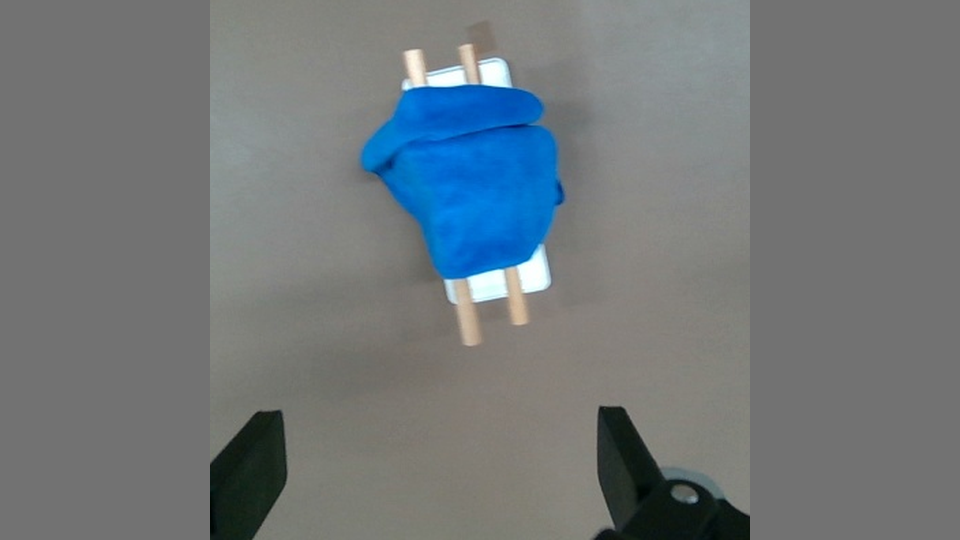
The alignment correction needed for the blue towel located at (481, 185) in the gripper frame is 1.3 centimetres to the right and 6.5 centimetres up.
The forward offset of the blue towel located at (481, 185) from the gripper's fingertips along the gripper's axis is 26.3 centimetres.
